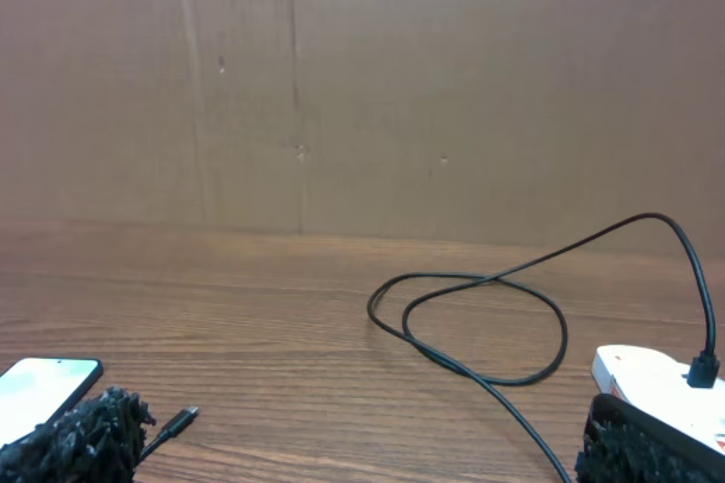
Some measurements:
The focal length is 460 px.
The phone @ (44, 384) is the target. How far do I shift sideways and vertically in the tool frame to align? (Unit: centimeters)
left 26.0 centimeters, down 17.6 centimeters
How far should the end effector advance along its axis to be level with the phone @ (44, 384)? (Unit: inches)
about 8.2 inches
